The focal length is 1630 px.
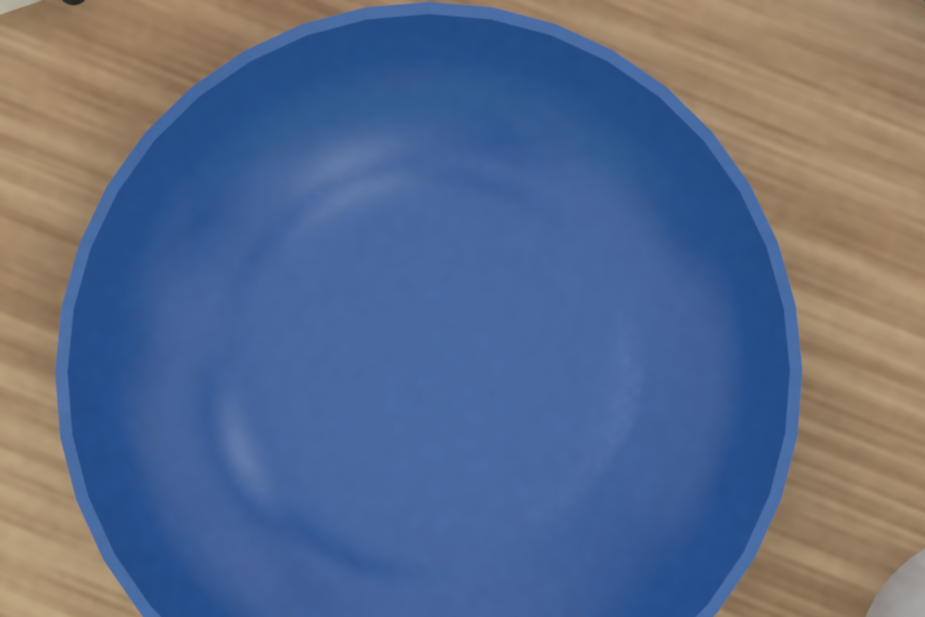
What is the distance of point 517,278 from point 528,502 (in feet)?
0.192

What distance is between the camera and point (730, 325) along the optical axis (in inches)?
16.14

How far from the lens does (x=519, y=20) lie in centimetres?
39.7

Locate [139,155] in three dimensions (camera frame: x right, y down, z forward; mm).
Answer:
(-78, -37, 394)

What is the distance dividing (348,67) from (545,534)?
0.130 meters

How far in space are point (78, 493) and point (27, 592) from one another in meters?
0.054

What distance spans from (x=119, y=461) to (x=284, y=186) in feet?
0.268

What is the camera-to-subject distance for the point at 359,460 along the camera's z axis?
1.398ft

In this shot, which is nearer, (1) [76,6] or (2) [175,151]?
(2) [175,151]

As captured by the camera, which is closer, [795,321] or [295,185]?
[795,321]

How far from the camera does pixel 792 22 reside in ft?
1.436

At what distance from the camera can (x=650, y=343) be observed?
1.390 ft

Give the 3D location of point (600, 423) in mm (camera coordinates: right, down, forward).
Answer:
(36, 30, 427)

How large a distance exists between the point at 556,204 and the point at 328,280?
63 millimetres

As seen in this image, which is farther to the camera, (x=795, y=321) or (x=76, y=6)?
(x=76, y=6)

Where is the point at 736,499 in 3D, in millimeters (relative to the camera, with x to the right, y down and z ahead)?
(67, 47, 401)

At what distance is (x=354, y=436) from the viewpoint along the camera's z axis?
42.7 cm

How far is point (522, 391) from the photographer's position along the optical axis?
16.83 inches

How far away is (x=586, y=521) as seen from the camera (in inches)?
16.62

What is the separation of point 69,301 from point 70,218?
48 millimetres

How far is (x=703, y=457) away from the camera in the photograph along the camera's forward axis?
1.351 feet
